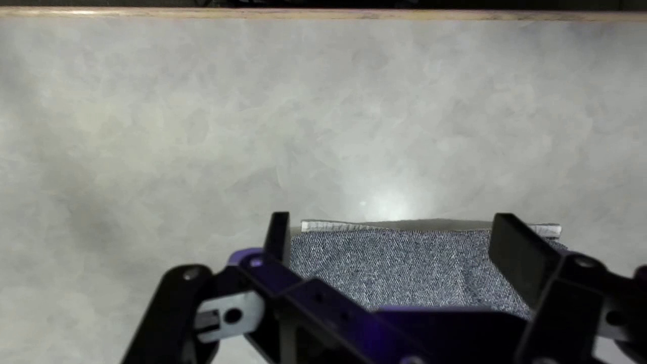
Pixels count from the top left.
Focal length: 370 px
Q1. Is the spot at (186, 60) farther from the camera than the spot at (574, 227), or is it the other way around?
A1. spot at (574, 227)

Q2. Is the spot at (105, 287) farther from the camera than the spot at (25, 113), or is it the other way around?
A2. spot at (105, 287)

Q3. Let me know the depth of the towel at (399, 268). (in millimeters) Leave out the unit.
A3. 556

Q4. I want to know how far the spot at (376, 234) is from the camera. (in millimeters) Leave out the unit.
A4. 538

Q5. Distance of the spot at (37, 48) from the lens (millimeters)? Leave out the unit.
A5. 476

